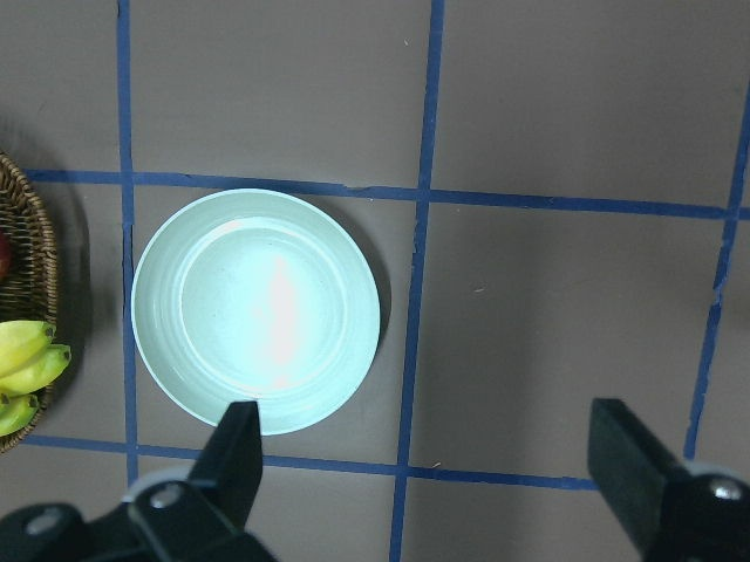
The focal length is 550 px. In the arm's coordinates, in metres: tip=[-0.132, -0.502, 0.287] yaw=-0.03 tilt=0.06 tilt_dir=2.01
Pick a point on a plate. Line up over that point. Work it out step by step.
Plate: at (256, 307)
Going straight down, the gripper lands at: (416, 272)
Error right in the image ≈ -0.130 m
Error up in the image ≈ -0.027 m
Image right, in the arm's axes = (cos(yaw), sin(yaw)) = (cos(-0.03), sin(-0.03)) = (1.000, -0.030)
Image up, in the arm's axes = (-sin(yaw), cos(yaw)) = (0.030, 1.000)
Move = error right × image right + error up × image up = -0.130 × (1.000, -0.030) + (-0.027) × (0.030, 1.000) = (-0.131, -0.023) m
Goal = tip + move = (-0.132, -0.502) + (-0.131, -0.023) = (-0.263, -0.525) m
Distance to move = √((-0.131)² + (-0.023)²) = 0.133 m
Already lined up (within 0.02 m)? 0.133 ≥ 0.02, so no
